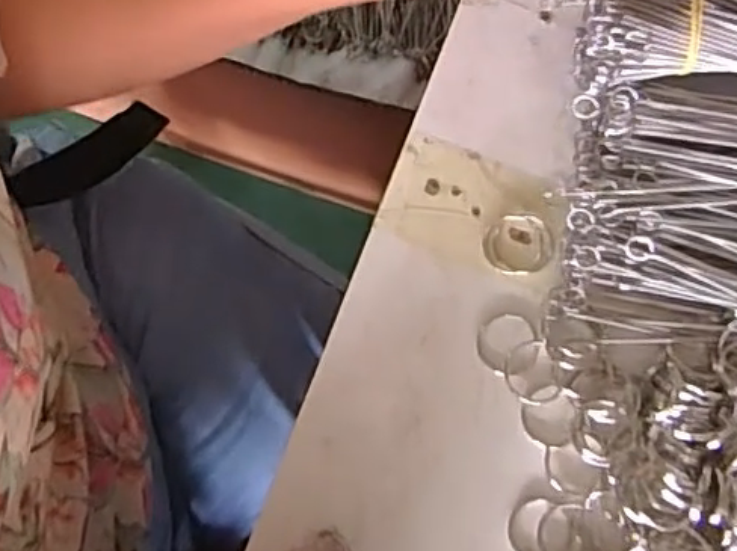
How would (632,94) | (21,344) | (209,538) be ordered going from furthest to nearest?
(209,538) > (632,94) > (21,344)

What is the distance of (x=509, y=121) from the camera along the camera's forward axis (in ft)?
1.183

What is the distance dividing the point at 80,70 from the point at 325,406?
0.572 feet

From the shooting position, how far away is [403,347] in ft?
1.130

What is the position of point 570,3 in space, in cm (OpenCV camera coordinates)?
(8.8, -11.9, 35.8)

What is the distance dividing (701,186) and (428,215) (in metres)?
0.110

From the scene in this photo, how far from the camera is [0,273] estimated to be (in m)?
0.256

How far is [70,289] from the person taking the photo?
386 mm

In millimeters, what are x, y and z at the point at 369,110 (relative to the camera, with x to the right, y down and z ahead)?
(1, -129, 647)

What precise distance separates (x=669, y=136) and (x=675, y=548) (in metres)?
0.156

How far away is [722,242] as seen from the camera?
0.330m

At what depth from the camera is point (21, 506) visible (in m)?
0.312

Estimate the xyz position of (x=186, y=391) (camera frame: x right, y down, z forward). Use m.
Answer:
(-0.085, 0.053, 0.404)

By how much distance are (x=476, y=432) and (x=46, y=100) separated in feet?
0.770

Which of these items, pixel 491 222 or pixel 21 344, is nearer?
pixel 21 344

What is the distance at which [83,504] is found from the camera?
337 mm

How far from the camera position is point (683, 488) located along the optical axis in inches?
12.23

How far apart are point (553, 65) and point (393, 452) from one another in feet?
0.579

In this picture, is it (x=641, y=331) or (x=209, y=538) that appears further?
(x=209, y=538)

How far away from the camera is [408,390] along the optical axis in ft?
1.122

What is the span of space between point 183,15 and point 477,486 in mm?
220

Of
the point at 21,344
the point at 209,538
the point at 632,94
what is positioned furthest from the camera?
the point at 209,538
